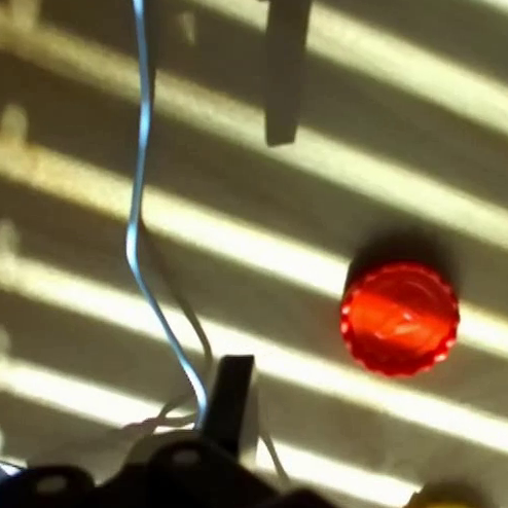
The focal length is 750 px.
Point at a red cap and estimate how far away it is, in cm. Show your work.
Position in the image: (401, 303)
Edge pixels: (340, 319), (458, 319)
Apparent span = 458 - 340 = 118 px
Physical span: about 3.1 cm
Distance from the camera = focal length * physical span / apparent span = 750 * 3.1 / 118 = 19.7 cm
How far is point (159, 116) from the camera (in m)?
0.180
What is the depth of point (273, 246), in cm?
19.2
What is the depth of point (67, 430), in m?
0.201
